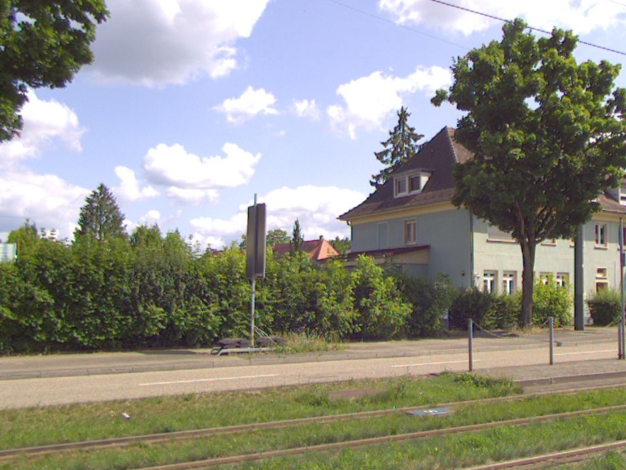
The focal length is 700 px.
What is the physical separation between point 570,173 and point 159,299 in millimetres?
16178

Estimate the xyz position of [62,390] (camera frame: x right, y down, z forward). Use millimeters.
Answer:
(-3259, 1950, 9093)

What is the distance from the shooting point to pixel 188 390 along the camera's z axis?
965 cm

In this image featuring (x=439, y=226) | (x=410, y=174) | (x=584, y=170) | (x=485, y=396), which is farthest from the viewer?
(x=410, y=174)

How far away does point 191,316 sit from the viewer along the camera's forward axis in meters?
21.1

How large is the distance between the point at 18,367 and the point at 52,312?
210 inches

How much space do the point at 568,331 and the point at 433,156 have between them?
16.8 meters

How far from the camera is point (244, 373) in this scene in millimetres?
12239

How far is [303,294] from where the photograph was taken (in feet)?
75.2

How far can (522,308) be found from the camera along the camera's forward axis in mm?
27972

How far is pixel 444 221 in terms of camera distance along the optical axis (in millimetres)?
36558

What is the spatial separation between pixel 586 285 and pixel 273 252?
2012 cm

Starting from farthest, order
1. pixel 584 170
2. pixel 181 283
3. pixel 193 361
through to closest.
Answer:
pixel 584 170, pixel 181 283, pixel 193 361

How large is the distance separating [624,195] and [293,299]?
28.7 metres

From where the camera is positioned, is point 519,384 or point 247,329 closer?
point 519,384

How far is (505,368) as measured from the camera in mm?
11465

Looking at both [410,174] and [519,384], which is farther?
[410,174]

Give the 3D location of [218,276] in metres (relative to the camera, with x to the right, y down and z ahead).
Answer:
(-2.92, 1.25, 21.80)

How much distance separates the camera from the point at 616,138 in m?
29.3

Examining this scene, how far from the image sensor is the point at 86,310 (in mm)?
19599

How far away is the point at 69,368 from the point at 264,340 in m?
6.76

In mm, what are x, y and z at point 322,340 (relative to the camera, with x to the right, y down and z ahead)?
(280, 2884, 19675)
